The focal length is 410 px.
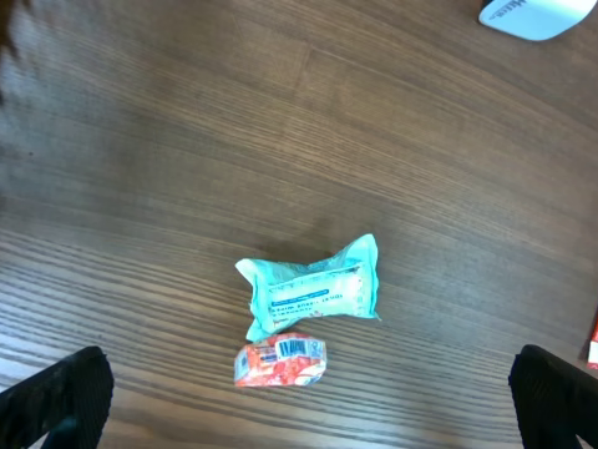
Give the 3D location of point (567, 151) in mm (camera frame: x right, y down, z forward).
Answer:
(298, -81, 434)

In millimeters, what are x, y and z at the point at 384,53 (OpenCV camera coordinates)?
(79, -159, 371)

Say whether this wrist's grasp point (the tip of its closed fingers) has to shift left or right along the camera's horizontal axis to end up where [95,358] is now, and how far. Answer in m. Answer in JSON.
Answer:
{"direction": "left", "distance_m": 0.048}

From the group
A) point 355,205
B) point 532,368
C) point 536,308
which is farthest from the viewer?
point 536,308

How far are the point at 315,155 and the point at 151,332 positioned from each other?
210 mm

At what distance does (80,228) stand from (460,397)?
16.16 inches

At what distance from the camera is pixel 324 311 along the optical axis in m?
0.341

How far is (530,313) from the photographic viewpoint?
0.445 meters

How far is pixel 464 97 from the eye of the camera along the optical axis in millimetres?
395

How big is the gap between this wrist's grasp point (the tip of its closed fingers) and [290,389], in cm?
31.4

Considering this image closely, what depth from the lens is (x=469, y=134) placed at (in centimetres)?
40.1

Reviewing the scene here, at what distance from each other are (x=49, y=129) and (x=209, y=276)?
16.9 centimetres

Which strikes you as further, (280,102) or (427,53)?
(427,53)

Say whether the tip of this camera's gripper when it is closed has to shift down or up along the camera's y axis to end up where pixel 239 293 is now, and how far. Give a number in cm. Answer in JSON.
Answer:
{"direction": "down", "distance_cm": 2.8}

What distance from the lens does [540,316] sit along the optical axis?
0.449m

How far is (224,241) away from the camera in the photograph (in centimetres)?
35.5

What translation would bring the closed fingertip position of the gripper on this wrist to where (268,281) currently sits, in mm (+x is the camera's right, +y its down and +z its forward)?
(-27, 11, 231)

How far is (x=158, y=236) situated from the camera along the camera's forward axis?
0.341m

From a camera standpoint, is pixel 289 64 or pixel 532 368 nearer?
pixel 532 368

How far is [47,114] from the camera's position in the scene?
12.32 inches

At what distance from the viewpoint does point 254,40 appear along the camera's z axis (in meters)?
0.342

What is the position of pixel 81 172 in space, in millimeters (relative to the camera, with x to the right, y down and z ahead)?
(-170, -41, 323)

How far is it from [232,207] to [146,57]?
13.7 cm

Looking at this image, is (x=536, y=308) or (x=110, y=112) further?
(x=536, y=308)

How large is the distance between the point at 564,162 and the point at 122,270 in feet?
1.518

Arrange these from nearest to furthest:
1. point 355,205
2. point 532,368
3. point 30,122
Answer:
1. point 532,368
2. point 30,122
3. point 355,205

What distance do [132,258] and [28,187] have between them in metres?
0.093
